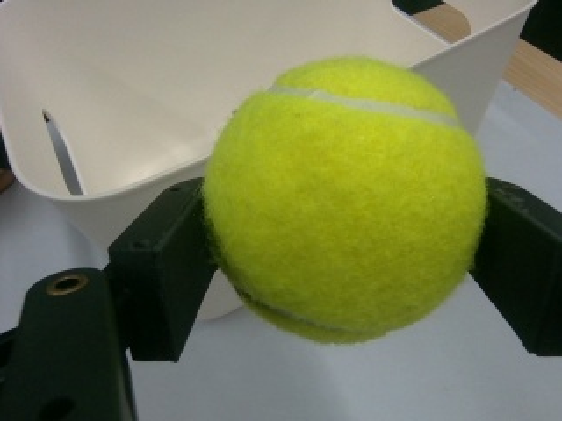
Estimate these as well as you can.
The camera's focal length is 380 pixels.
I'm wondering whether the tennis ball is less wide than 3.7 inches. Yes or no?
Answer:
Yes
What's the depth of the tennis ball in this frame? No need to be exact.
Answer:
Around 3 inches
